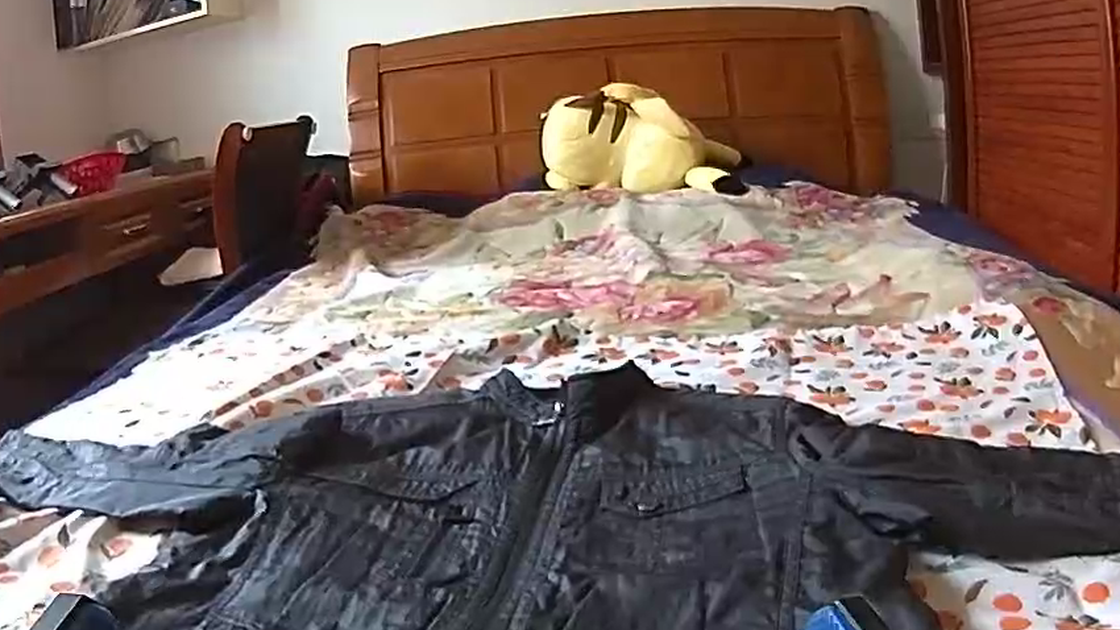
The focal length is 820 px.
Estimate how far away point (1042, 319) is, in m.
0.74
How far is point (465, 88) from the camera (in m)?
2.12
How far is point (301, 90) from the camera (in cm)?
225.8
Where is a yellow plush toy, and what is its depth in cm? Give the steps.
Position in the image: (622, 135)
Edges: (542, 137), (705, 137)
Size in pixels = 705 − 542 = 163 px
Actual size ≈ 38.8 cm
Depth = focal length × actual size ÷ size in pixels = 820 × 38.8 ÷ 163 = 195.2 cm
